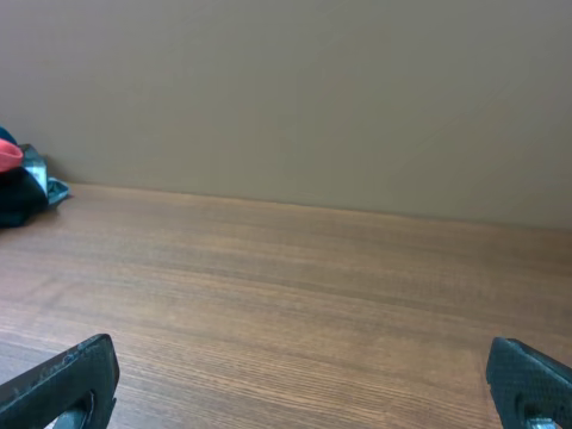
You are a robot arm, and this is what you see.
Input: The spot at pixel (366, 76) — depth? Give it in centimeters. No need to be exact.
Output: About 53 cm from the camera.
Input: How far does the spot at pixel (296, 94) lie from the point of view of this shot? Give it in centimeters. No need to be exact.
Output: About 57 cm.
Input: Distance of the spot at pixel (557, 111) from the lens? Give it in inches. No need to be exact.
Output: 19 in or so.
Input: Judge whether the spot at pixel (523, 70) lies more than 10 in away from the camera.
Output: Yes
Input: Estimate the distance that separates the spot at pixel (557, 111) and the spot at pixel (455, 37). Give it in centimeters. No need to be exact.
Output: Around 16 cm, point to point.
